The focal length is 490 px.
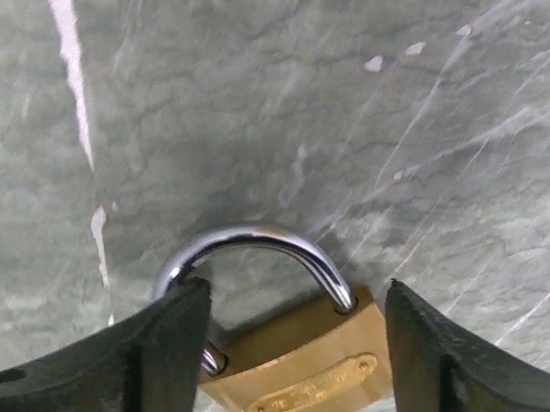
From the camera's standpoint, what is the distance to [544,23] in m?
0.122

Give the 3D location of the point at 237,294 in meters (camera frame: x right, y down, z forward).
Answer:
(-0.012, 0.029, 0.160)

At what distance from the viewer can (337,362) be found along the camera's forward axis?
0.163m

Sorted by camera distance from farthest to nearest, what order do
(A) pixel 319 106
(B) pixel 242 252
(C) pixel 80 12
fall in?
(B) pixel 242 252 > (A) pixel 319 106 > (C) pixel 80 12

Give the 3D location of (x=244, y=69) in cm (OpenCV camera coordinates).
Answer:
(-0.7, -3.2, 11.8)

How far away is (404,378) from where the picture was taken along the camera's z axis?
0.109 m

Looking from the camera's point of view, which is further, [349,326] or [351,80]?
[349,326]

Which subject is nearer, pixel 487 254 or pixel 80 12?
pixel 80 12

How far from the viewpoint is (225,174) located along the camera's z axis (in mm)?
133

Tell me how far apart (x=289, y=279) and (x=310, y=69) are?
0.229ft

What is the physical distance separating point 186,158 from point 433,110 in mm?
67

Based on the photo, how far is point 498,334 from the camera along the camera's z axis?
200 millimetres

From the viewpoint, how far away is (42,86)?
11.3 centimetres

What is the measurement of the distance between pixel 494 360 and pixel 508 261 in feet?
0.342

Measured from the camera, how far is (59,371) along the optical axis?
0.258 feet

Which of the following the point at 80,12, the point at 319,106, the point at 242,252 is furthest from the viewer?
the point at 242,252

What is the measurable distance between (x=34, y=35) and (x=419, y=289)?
0.457ft

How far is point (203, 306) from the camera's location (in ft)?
0.460

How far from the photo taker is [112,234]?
139 mm

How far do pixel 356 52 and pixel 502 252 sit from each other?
9.6cm

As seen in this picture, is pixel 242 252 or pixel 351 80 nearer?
pixel 351 80

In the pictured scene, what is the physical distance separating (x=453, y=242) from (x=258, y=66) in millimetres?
91

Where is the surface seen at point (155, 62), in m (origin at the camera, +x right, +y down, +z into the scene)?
(-0.027, -0.032, 0.114)
